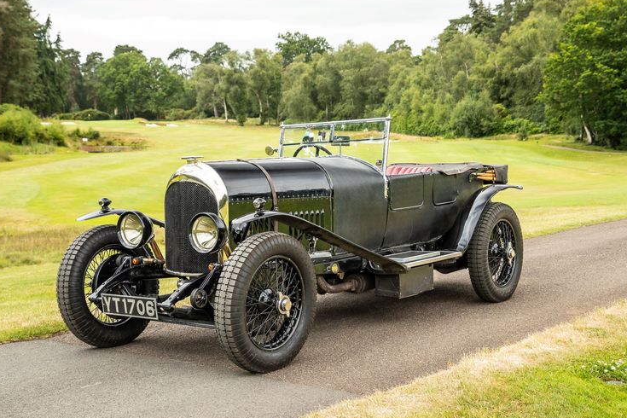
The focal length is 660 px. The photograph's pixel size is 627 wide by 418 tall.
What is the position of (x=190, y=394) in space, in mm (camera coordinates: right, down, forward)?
(-855, 1290, 4575)

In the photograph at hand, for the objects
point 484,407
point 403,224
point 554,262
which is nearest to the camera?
point 484,407

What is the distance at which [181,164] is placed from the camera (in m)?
32.3

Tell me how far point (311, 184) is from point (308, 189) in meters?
0.08

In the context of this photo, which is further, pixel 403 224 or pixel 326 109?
pixel 326 109

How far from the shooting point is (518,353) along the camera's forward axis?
17.1 ft

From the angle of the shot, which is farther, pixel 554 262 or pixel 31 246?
pixel 31 246

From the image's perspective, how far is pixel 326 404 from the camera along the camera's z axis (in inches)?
171

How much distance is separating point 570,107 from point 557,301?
1752 inches

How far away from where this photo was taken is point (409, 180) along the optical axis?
7087 mm

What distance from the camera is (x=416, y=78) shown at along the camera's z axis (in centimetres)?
7408

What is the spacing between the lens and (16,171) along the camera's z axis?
30.1 metres

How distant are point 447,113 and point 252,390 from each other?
6581 centimetres

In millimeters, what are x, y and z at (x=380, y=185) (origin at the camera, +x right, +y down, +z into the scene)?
(690, -241, 6754)

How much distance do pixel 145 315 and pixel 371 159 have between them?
9.87ft

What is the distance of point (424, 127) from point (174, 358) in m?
66.0

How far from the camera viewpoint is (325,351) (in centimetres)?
561

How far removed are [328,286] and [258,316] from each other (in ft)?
4.36

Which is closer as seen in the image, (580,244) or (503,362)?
(503,362)

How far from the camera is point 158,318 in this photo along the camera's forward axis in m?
5.22

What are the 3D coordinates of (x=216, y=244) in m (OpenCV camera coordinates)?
(-0.78, 0.28, 5.22)

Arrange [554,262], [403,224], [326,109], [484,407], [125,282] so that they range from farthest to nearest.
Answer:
[326,109], [554,262], [403,224], [125,282], [484,407]

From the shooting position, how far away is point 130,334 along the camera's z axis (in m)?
6.01
